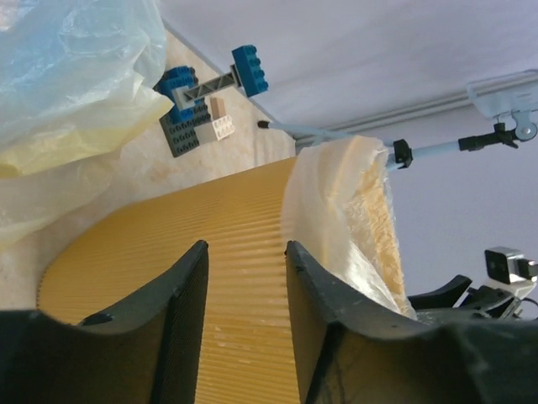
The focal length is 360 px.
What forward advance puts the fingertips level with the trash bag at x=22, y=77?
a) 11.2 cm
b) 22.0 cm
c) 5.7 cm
a)
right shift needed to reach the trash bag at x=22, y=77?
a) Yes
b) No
b)
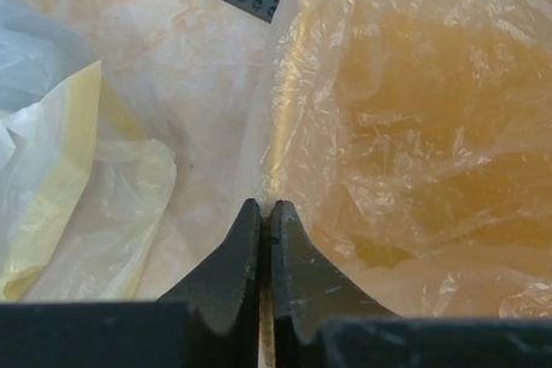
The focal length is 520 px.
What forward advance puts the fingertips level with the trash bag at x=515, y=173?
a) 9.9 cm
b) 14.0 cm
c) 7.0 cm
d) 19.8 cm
c)
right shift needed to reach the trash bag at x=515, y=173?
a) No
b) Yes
b)
